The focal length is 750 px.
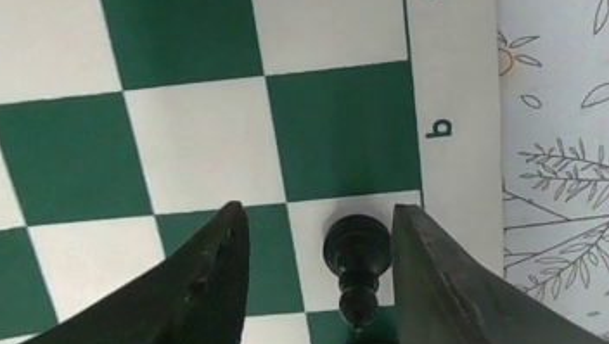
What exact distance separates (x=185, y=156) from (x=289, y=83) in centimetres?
3.5

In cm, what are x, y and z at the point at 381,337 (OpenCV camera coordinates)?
(2.3, 4.9, 22.5)

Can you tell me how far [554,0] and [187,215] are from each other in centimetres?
11.2

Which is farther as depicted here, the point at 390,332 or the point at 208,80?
the point at 390,332

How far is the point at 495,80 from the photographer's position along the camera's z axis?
18.7 cm

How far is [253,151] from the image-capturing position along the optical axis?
19.9cm

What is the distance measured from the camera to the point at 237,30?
0.18 meters

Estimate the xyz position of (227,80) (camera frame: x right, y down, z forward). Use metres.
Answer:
(-0.020, -0.023, 0.190)

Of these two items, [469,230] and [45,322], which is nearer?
[469,230]

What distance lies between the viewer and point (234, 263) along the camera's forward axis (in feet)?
0.41

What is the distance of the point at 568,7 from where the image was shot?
0.587 feet

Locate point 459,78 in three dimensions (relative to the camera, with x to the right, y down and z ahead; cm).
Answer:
(3.9, -2.4, 18.7)

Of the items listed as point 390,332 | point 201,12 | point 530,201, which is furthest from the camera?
point 390,332

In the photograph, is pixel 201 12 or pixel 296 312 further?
pixel 296 312

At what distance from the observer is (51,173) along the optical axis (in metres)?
0.20

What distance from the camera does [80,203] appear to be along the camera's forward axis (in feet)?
0.68

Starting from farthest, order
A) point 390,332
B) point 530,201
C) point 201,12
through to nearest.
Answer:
point 390,332, point 530,201, point 201,12

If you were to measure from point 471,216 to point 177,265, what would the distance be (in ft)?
0.38

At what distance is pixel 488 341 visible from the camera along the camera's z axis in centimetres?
7.9

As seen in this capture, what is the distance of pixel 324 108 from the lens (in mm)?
192

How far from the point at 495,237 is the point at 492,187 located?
1.6cm

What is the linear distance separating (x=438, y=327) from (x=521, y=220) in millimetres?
123
